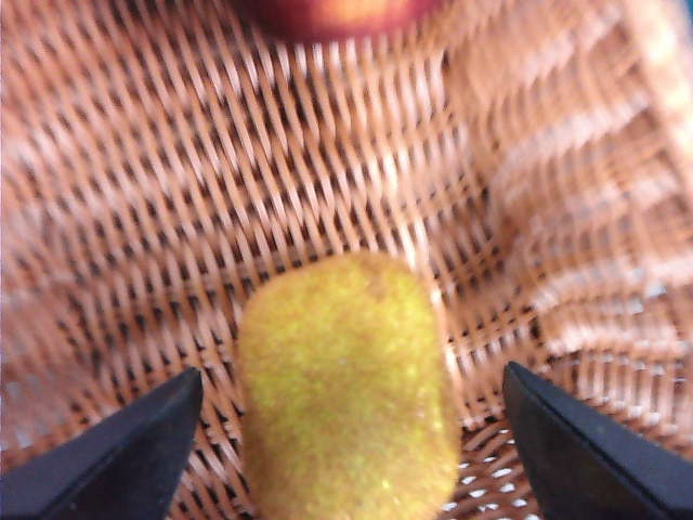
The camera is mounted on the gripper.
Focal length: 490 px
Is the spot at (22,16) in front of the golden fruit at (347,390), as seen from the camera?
no
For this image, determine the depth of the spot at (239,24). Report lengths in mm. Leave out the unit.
152
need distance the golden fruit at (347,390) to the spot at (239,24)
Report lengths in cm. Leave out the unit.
11.5
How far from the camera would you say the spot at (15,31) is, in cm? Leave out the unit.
14.6
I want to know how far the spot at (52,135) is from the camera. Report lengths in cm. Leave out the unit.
14.7
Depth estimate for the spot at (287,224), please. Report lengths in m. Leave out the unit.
0.154
